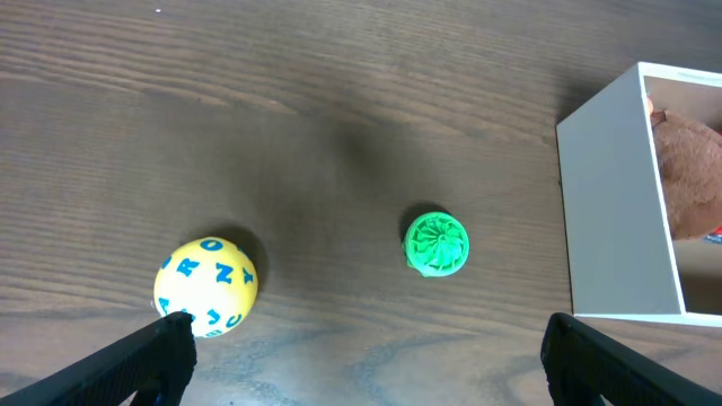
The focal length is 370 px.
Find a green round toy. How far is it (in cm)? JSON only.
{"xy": [436, 244], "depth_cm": 28.9}
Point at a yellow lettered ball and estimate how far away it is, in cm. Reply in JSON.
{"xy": [208, 287], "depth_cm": 22.8}
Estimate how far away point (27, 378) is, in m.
0.253
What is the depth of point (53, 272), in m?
0.274
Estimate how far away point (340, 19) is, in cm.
37.7
